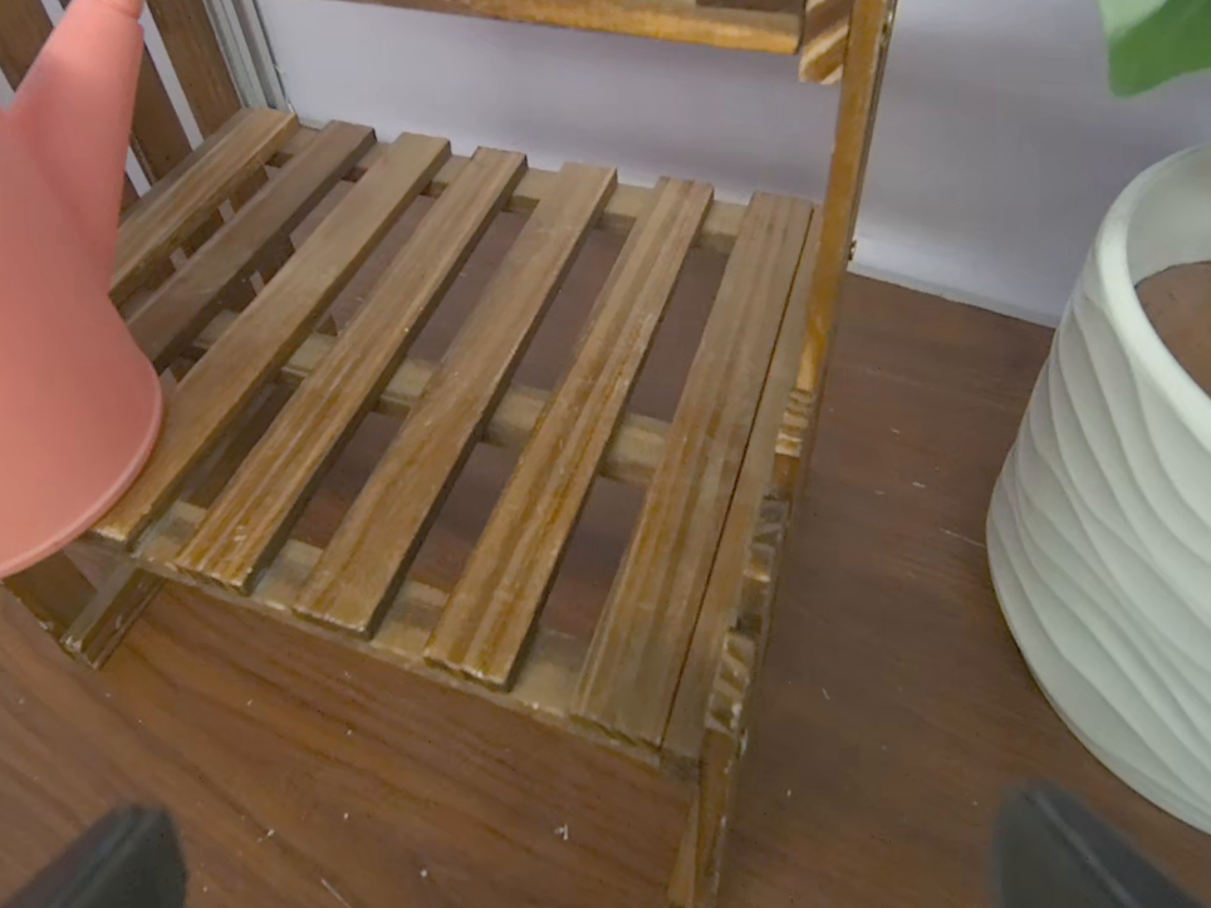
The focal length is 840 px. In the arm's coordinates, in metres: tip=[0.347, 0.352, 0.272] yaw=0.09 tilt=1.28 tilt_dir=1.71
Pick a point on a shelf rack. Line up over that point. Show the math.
Shelf rack: pixel (457, 411)
Spot straight below the gripper: below the image
Offset right in the image: about -0.044 m
Offset up in the image: about 0.151 m
Image right, in the arm's axes = (cos(yaw), sin(yaw)) = (cos(0.09), sin(0.09)) = (0.996, 0.090)
Image up, in the arm's axes = (-sin(yaw), cos(yaw)) = (-0.090, 0.996)
Move = offset right * image right + offset up * image up = -0.044 * (0.996, 0.090) + 0.151 * (-0.090, 0.996) = (-0.057, 0.146) m
New position = tip + move = (0.347, 0.352) + (-0.057, 0.146) = (0.290, 0.498) m
Distance to move = sqrt((-0.057)^2 + 0.146^2) = 0.157 m
Lined up already (within 0.02 m)? 0.157 >= 0.02, so no
